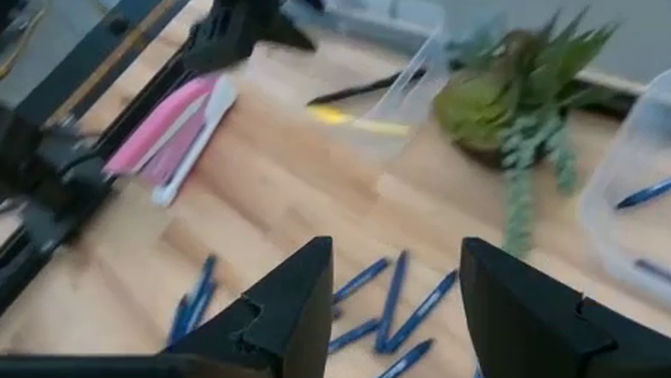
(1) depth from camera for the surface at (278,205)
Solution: 49.7 centimetres
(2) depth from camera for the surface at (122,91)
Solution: 72.4 centimetres
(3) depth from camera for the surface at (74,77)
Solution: 264.0 centimetres
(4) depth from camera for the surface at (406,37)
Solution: 50.8 centimetres
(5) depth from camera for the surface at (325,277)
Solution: 8.7 centimetres
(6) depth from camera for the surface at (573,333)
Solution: 6.3 centimetres
